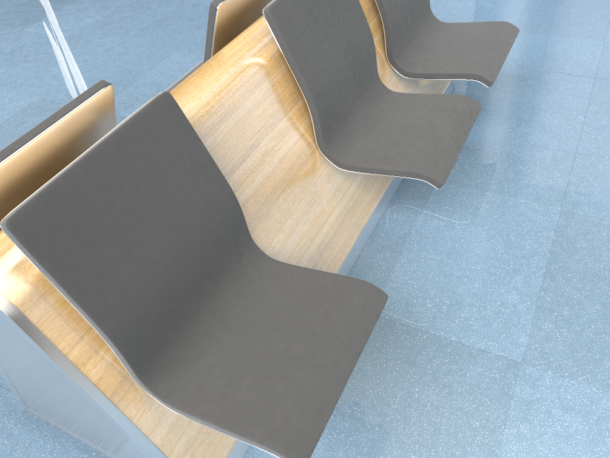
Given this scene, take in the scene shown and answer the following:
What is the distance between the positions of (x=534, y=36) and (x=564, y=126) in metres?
0.93

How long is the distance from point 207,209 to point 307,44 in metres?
0.68

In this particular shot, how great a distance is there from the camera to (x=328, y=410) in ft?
3.89

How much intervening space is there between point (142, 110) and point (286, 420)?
2.47ft

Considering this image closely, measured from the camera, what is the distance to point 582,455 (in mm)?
1426

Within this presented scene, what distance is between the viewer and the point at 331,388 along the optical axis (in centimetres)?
121

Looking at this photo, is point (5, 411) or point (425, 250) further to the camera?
point (425, 250)

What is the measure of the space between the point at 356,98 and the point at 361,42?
20 cm

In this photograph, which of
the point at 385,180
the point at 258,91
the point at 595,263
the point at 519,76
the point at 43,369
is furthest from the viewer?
the point at 519,76

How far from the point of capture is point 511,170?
89.9 inches

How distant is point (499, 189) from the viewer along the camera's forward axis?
2206 mm

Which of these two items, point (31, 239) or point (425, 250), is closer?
point (31, 239)

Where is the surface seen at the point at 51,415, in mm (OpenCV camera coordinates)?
(-742, 544, 1574)

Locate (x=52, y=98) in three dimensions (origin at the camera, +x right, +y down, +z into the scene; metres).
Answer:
(-1.52, -0.78, 3.24)

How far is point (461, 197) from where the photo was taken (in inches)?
86.7

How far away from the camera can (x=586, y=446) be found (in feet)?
4.73

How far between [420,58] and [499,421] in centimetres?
148

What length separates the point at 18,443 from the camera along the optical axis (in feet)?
5.37

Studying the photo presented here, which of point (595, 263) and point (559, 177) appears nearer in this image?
point (595, 263)

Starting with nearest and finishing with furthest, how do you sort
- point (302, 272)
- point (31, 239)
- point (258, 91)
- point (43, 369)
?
1. point (31, 239)
2. point (43, 369)
3. point (302, 272)
4. point (258, 91)

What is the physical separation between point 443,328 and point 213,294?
0.79m

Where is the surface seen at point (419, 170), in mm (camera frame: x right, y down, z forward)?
(362, -184, 1705)

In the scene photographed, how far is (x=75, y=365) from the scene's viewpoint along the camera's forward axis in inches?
44.8
